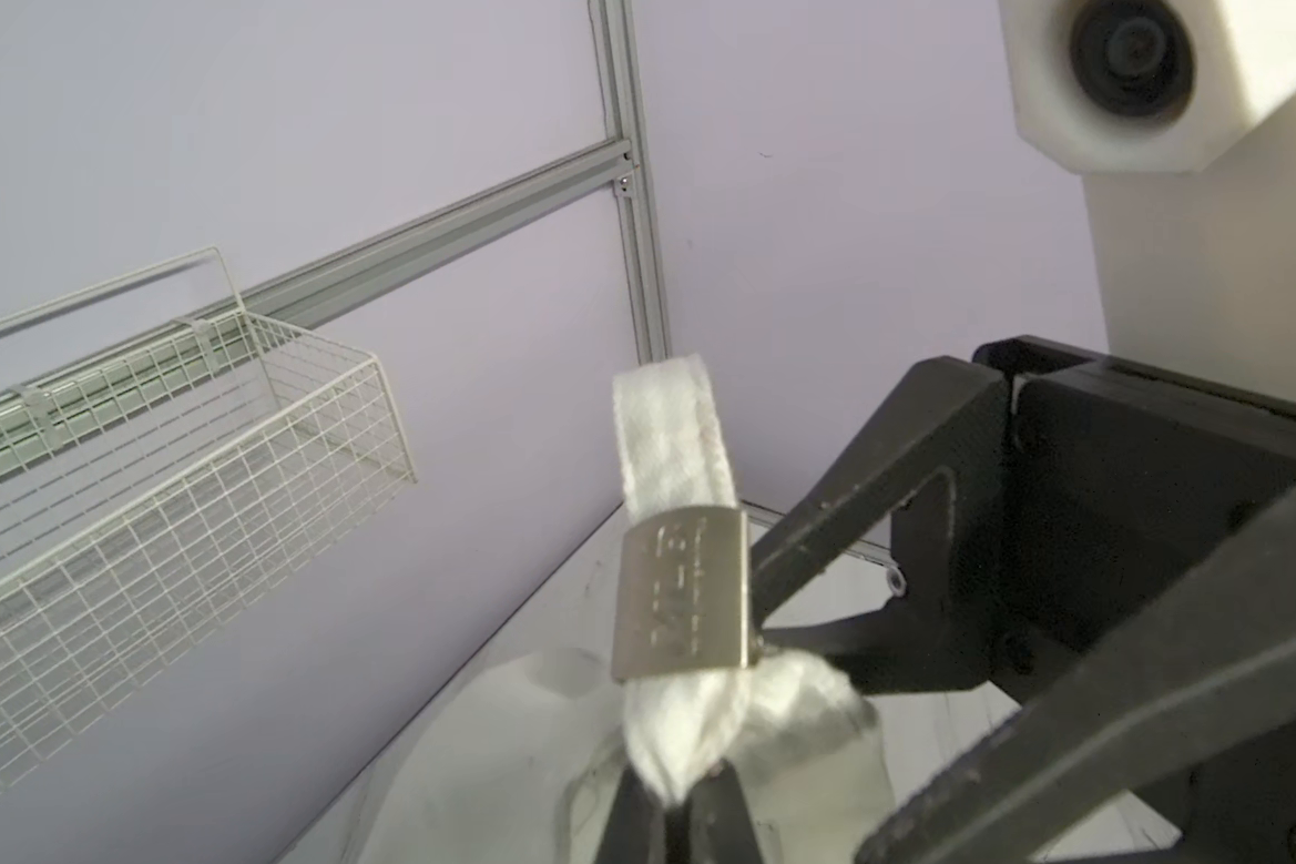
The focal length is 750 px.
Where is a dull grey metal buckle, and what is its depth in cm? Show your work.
Location: (683, 623)
Edge pixels: (673, 510), (684, 671)
Apparent size = sqrt((684 - 673)**2 + (671 - 510)**2) = 161 px
True size ~ 2.0 cm
Distance = focal length * true size / apparent size = 750 * 2.0 / 161 = 9.3 cm
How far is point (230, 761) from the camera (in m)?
0.563
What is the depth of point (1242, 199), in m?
0.111
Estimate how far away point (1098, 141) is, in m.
0.116
